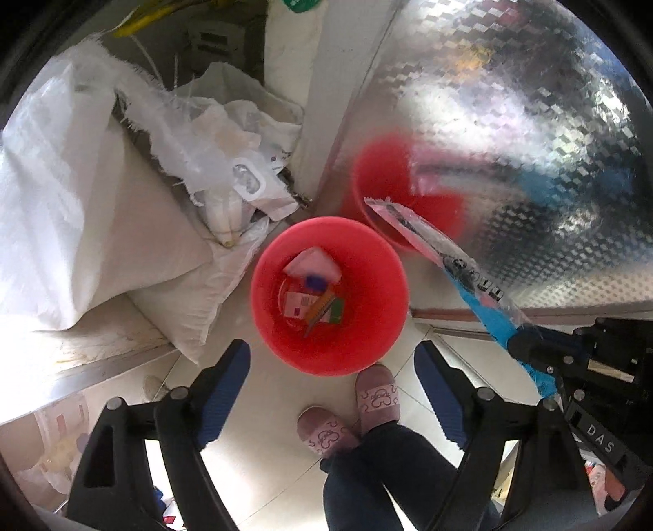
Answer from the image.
- i need the depth for the pale tiled floor located at [261, 462]
(Unit: inches)
= 19.0
- What's the depth of pixel [409, 147] in this frame? (Unit: inches)
= 7.0
- distance pixel [427, 210] and pixel [464, 92]
(Unit: inches)
= 5.3
- how far the pale tiled floor located at [261, 462] from pixel [429, 239]
(Unit: inches)
= 25.2
- How far back from the lens is pixel [464, 92]? (Unit: inches)
= 4.1
